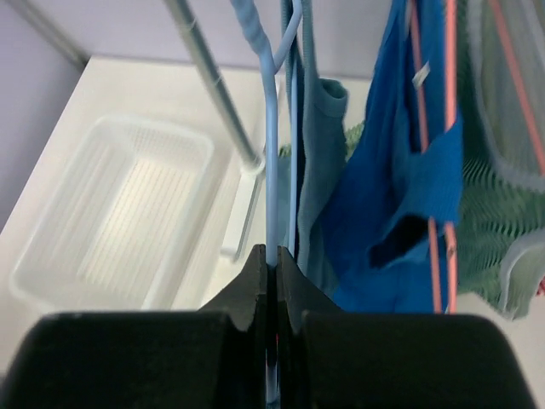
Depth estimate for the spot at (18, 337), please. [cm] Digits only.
61.4
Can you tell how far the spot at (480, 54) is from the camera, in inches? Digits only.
12.7
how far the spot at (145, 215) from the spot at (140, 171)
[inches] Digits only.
3.8
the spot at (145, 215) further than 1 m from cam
no
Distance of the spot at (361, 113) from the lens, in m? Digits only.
0.636
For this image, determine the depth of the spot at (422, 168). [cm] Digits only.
22.6
